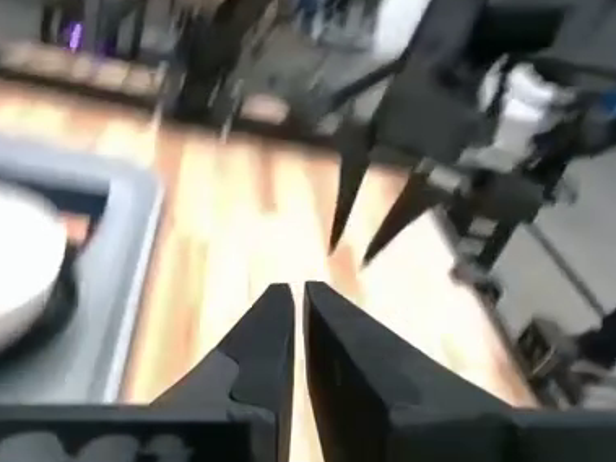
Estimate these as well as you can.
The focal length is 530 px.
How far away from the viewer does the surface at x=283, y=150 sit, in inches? 32.9
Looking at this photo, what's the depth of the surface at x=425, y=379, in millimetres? 68
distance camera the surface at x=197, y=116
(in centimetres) 80.9
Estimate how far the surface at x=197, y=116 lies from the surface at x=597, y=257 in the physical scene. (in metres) 2.828
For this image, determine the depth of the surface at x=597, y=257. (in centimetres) 301.9
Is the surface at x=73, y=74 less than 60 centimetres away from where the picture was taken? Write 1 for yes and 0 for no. 0
